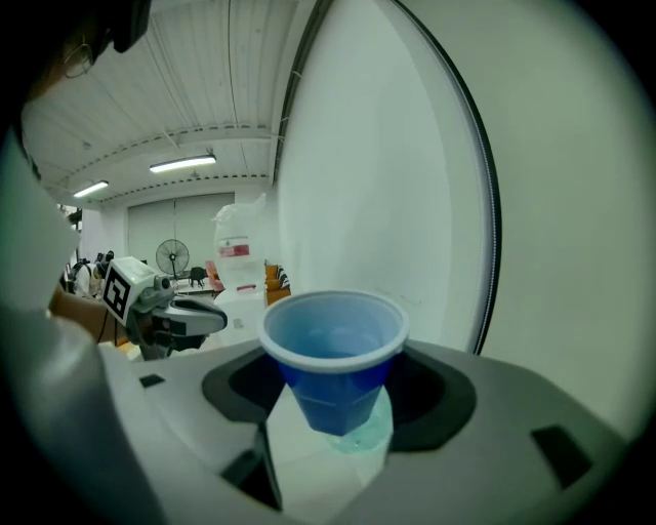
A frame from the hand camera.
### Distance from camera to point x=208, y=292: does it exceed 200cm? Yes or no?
yes

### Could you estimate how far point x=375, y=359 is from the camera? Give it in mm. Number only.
61

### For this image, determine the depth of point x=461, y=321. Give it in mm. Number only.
144

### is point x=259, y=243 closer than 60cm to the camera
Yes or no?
no

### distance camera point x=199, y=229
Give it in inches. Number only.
126.9

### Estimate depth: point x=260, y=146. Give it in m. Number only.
2.240

